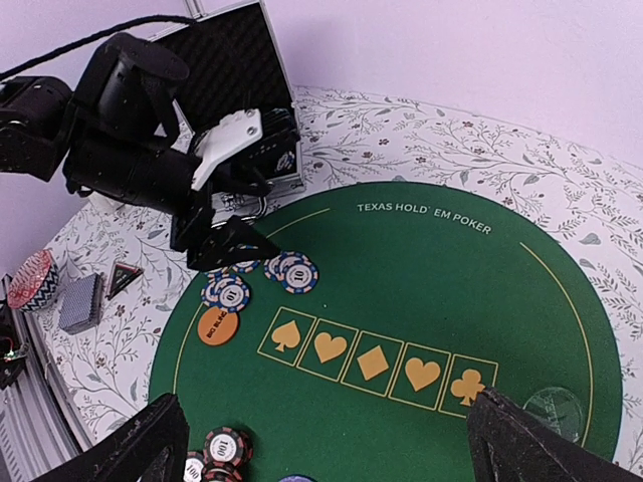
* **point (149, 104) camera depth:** 7.8 in.
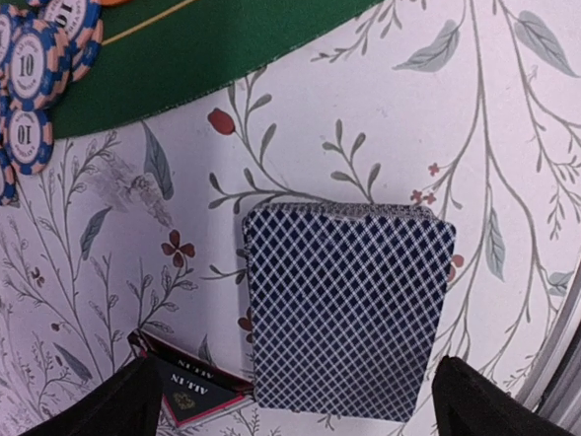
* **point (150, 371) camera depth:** 3.5 in.
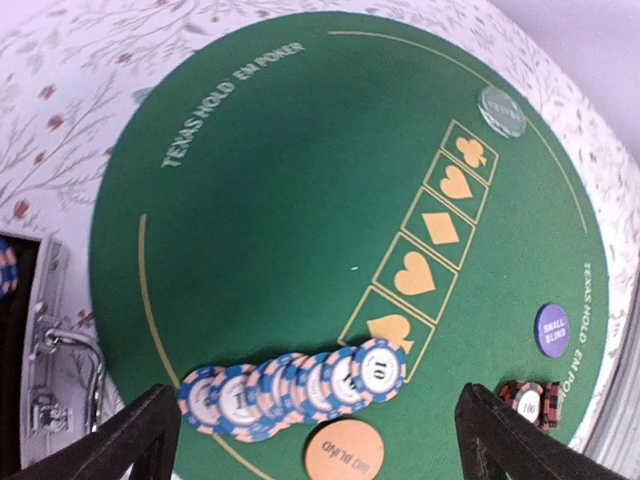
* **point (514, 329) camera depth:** 9.1 in.
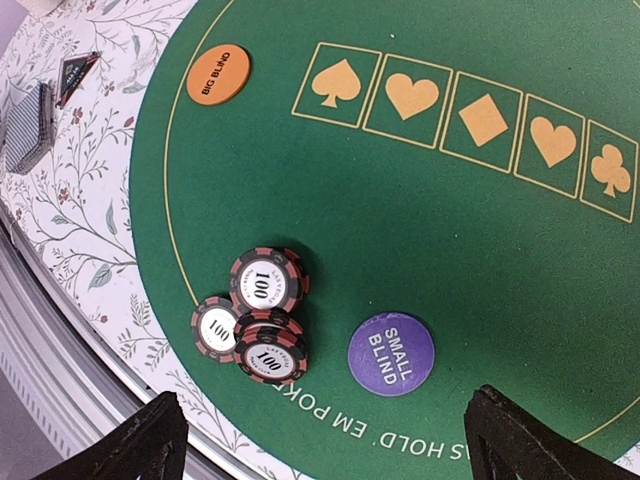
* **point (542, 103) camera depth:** 6.5 in.
